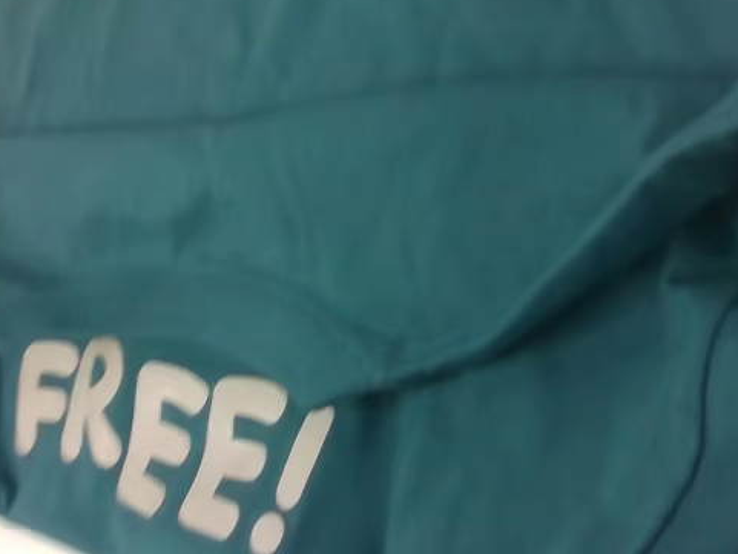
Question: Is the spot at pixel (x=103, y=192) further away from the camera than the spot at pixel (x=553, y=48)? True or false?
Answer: true

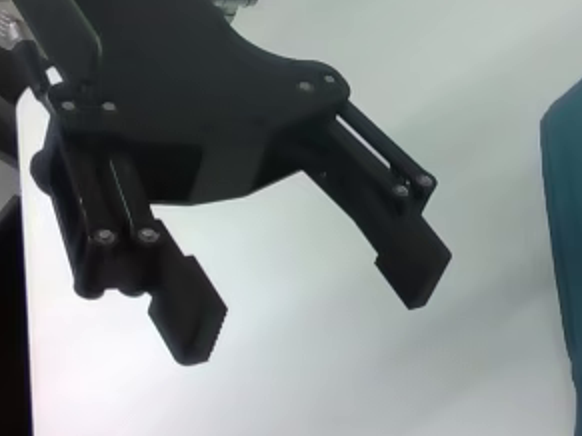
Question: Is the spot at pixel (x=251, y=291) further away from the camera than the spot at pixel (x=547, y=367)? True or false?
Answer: true

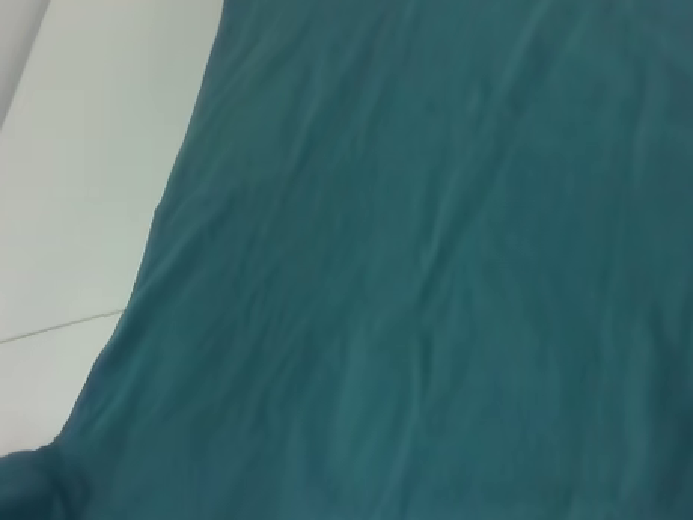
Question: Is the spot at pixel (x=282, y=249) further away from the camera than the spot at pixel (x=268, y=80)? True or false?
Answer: false

